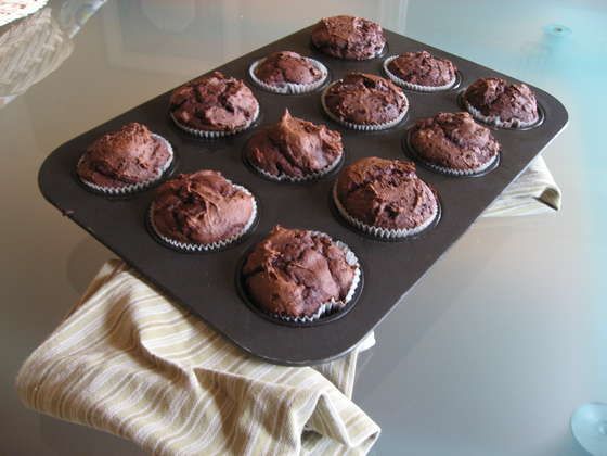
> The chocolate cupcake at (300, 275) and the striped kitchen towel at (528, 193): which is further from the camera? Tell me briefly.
The striped kitchen towel, by depth.
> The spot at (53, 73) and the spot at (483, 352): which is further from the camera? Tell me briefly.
The spot at (53, 73), by depth.
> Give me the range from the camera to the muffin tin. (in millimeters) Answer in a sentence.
The muffin tin sits about 642 mm away.
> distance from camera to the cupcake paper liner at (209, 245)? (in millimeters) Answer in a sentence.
Its depth is about 600 mm.
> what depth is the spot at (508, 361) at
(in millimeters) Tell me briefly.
About 600 mm.
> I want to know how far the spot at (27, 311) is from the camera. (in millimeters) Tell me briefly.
Roughly 612 mm.
